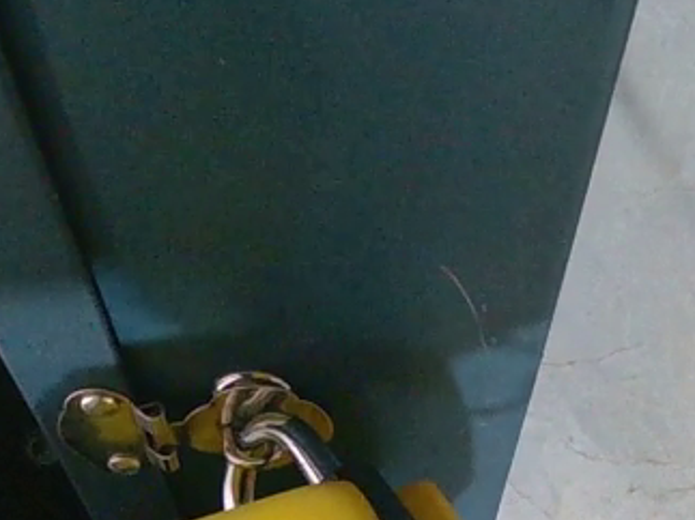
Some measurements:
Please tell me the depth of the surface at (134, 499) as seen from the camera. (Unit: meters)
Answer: ~0.129 meters.
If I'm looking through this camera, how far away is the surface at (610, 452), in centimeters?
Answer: ~19.3 centimeters.
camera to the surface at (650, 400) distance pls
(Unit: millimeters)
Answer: ~178 millimeters.
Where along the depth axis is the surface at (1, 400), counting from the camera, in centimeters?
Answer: ~16.5 centimeters.
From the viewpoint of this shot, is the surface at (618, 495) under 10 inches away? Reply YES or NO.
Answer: YES.
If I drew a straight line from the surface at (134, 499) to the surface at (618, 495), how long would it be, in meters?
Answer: ~0.115 meters.
